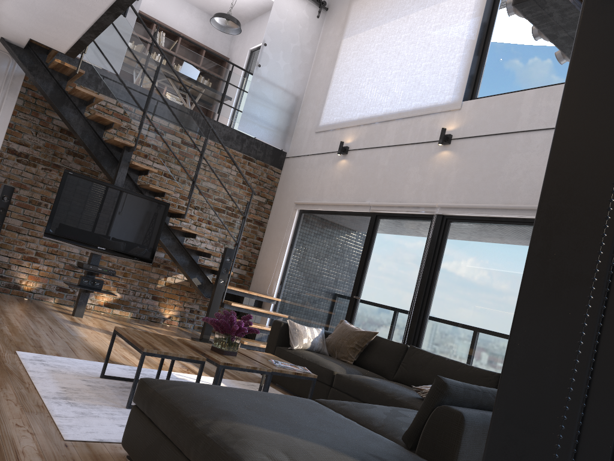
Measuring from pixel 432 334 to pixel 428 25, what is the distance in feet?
12.2

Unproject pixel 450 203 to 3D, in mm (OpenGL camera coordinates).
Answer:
(1455, 353, -5386)

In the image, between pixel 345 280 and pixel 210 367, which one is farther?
pixel 345 280

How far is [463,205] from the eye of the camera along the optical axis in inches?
207

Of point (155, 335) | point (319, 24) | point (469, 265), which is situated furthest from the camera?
point (319, 24)

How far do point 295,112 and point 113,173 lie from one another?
3109 mm

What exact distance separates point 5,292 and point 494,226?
548 cm

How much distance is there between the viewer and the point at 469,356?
489cm

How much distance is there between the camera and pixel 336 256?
22.2ft

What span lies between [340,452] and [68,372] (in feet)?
7.46

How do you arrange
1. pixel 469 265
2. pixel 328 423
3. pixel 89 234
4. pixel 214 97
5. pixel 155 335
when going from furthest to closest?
pixel 214 97, pixel 89 234, pixel 469 265, pixel 155 335, pixel 328 423

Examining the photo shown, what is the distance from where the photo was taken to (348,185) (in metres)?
6.86

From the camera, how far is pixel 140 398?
7.50 ft

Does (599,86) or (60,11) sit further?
(60,11)

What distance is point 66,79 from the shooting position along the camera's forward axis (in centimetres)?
594

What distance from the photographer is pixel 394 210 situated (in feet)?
19.8

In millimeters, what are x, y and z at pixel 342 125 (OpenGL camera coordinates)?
(483, 1561, -7320)

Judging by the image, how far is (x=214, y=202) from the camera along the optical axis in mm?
6614

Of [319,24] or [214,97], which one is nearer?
[214,97]

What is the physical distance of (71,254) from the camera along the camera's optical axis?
6.60 meters

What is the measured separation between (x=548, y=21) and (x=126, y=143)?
469 cm

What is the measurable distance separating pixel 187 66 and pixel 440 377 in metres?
6.29

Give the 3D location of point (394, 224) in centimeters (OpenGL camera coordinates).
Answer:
(101, 16, -613)
